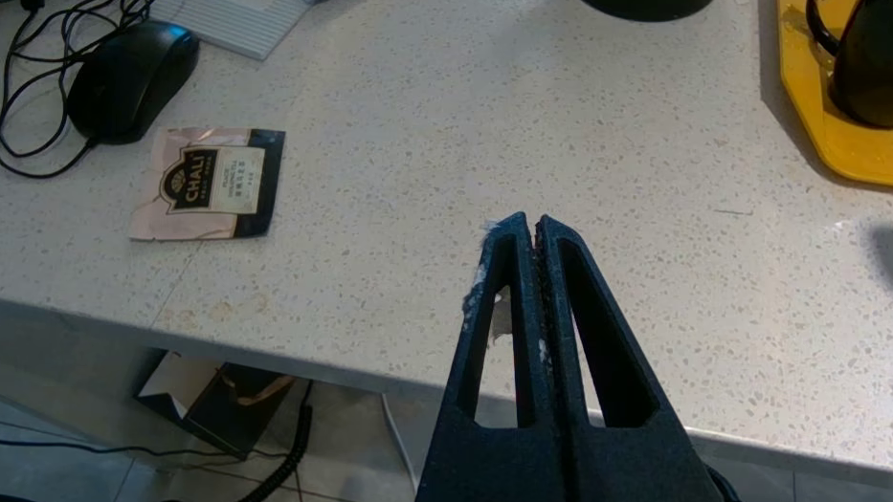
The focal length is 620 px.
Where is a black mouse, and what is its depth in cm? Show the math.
Pixel: (135, 71)
Edge pixels: (84, 135), (170, 24)
Apparent size = √((170 − 84)² + (135 − 24)²) = 140 px
Physical size ≈ 11.1 cm
Depth = focal length × physical size / apparent size = 620 × 11.1 / 140 = 49.2 cm
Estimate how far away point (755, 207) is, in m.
0.407
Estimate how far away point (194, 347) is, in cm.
38.4
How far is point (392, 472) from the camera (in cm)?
121.3
